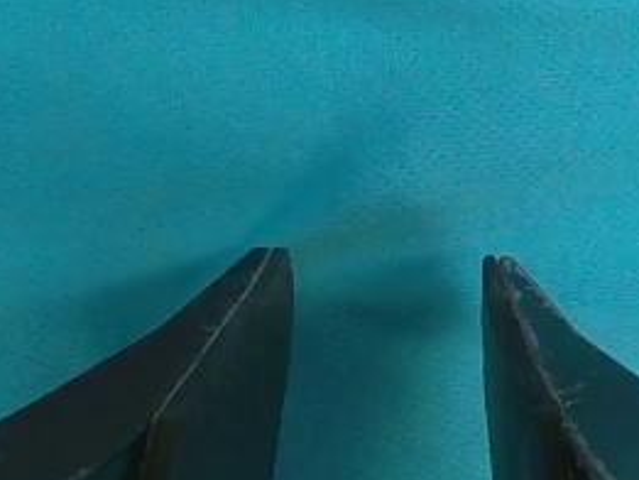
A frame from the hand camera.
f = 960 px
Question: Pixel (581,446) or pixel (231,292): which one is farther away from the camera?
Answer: Farther: pixel (231,292)

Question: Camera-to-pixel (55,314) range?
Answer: Approximately 145mm.

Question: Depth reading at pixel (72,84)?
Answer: Roughly 141mm.

